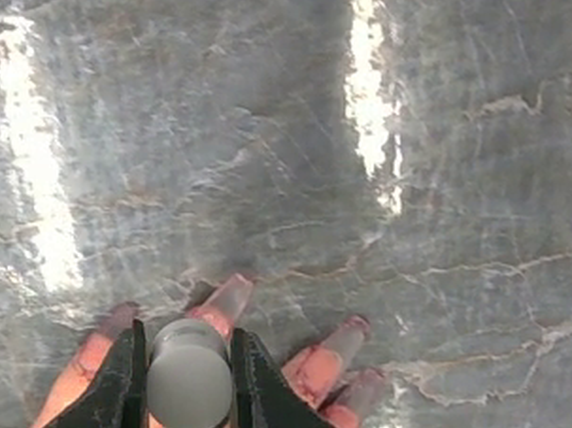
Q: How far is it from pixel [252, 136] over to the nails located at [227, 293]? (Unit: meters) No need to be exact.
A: My estimate is 0.04 meters.
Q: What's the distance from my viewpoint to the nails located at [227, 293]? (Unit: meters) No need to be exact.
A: 0.18 meters from the camera.
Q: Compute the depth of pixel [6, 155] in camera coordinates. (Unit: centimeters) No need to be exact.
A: Approximately 18 centimeters.
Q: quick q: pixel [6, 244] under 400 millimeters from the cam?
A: yes
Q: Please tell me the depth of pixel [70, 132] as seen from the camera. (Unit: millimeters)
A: Pixel [70, 132] sits about 175 millimeters away.
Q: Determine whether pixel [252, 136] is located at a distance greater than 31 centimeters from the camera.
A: no
